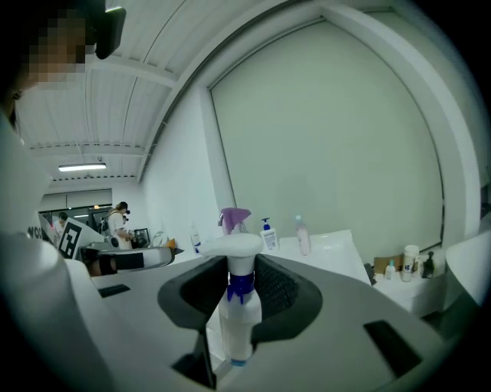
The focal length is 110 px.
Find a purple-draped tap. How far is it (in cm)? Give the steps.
Position in the image: (235, 217)
Opposite edges: (218, 221), (243, 221)
Size in pixels = 243 − 218 = 25 px
Actual size ≈ 13.2 cm
Distance = focal length × actual size / size in pixels = 110 × 13.2 / 25 = 58.1 cm
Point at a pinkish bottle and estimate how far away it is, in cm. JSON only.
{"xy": [302, 236], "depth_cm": 43.9}
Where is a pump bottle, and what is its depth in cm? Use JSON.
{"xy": [269, 234], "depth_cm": 52.7}
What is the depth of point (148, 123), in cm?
153.0
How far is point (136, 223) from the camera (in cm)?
294.7
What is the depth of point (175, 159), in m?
1.299
